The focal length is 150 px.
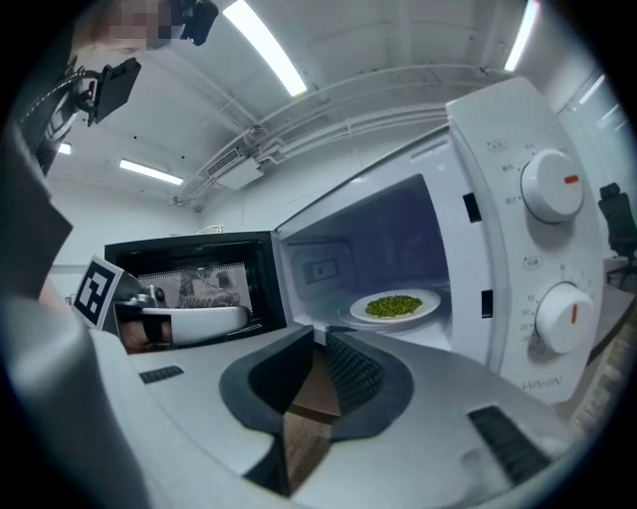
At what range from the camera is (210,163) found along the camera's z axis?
215.9 centimetres

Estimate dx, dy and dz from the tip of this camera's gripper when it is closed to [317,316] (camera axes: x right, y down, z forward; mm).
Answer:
(2, 89, 201)

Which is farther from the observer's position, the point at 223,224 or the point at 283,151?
the point at 223,224

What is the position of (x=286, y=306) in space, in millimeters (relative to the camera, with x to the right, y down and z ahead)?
(-71, 120, 307)

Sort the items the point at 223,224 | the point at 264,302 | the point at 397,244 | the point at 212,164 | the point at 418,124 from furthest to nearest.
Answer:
the point at 223,224
the point at 212,164
the point at 418,124
the point at 397,244
the point at 264,302

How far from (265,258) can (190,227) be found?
4544mm

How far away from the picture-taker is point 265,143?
220.8cm

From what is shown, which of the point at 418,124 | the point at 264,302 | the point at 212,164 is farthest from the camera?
the point at 212,164

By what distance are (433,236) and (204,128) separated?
10.906 ft

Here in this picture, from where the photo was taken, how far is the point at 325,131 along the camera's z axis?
1.853m

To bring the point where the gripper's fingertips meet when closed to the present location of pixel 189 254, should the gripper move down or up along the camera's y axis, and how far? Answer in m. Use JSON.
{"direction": "up", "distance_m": 0.045}

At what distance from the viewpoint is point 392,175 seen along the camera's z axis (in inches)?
5.26

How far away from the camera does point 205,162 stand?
8.027ft

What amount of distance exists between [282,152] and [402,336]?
2.708m

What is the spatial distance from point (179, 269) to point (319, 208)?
273mm

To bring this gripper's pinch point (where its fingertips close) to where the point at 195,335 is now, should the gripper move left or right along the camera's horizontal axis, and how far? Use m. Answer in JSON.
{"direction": "left", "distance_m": 0.103}

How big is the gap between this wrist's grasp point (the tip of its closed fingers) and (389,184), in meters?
0.148

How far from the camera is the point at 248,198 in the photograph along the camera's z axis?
9.884 feet

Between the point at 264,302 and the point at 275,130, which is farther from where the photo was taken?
the point at 275,130

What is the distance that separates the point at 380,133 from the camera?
6.681 feet

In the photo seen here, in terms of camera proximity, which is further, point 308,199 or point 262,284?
point 308,199

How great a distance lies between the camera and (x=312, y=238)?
367 mm

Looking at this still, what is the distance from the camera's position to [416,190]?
139 millimetres

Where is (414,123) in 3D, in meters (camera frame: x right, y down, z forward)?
(1.601, -2.137, 1.814)

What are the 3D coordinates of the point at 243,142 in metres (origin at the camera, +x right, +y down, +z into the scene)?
(-1.296, -1.853, 2.085)

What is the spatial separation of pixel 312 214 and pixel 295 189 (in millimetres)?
2633

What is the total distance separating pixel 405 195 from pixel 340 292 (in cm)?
33.7
